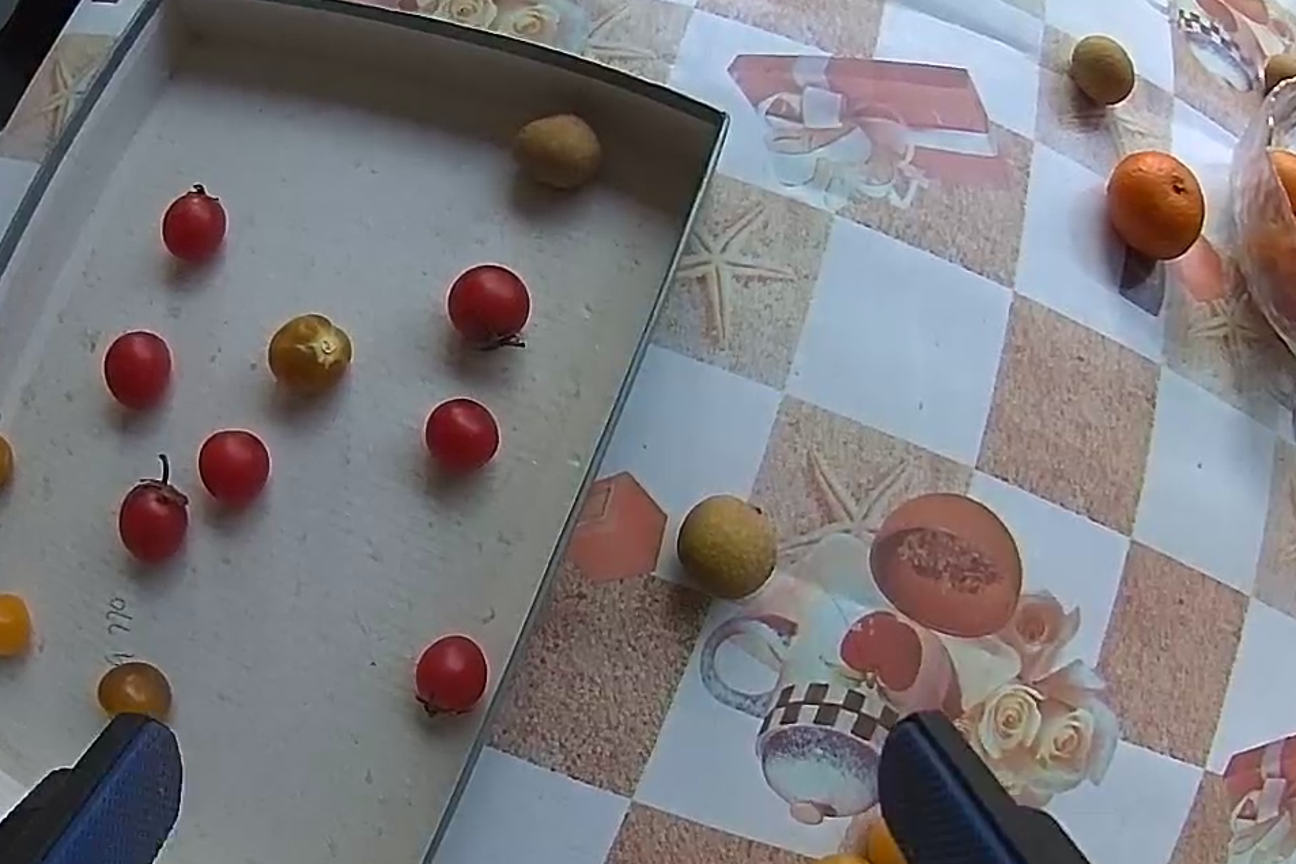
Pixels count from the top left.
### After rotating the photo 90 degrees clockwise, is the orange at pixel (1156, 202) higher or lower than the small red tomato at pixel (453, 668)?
lower

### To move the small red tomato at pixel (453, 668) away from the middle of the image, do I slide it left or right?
left

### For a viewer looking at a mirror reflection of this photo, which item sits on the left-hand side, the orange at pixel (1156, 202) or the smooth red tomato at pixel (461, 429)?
the orange

